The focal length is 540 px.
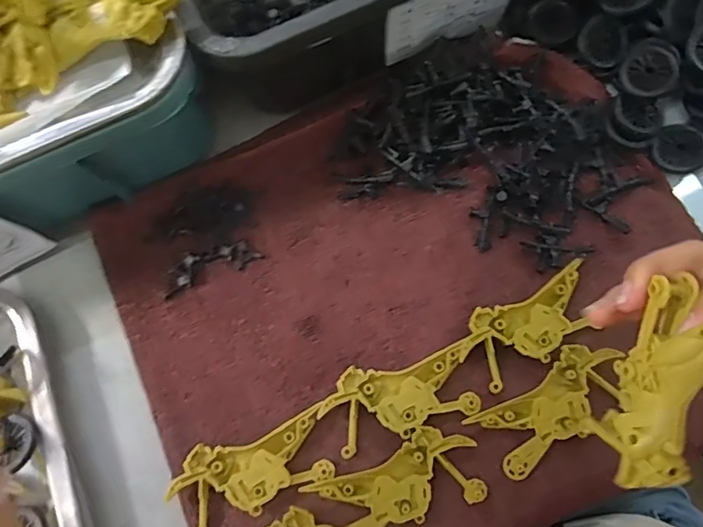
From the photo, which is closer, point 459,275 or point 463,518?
point 463,518

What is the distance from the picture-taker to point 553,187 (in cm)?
36.9

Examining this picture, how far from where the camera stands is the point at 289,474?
343 mm

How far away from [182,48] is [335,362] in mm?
216

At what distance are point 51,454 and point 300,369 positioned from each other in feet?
0.524

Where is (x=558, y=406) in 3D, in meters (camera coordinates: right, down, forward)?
(0.132, 0.091, 0.335)

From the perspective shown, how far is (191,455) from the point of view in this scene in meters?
0.348

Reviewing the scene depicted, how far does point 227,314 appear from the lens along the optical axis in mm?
382

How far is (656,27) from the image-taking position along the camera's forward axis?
0.369 metres

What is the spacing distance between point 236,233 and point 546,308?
22.2 cm

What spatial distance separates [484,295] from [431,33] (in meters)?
0.196

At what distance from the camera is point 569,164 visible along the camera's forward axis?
1.213 feet

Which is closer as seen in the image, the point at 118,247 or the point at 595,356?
the point at 595,356

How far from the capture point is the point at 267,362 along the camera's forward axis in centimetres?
37.0

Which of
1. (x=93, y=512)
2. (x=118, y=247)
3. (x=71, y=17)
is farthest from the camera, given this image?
(x=118, y=247)

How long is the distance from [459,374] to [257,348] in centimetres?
13.8

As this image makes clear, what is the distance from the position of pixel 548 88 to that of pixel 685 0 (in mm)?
105

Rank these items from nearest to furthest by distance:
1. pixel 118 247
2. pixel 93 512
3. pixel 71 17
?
pixel 71 17 < pixel 93 512 < pixel 118 247

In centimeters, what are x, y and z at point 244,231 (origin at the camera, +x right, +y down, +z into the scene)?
(-7.6, -2.3, 39.5)

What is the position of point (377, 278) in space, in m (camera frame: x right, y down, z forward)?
(0.018, 0.011, 0.374)

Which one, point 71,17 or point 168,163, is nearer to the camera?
point 71,17

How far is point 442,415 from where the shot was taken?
13.41 inches

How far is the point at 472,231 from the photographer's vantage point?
0.375 meters
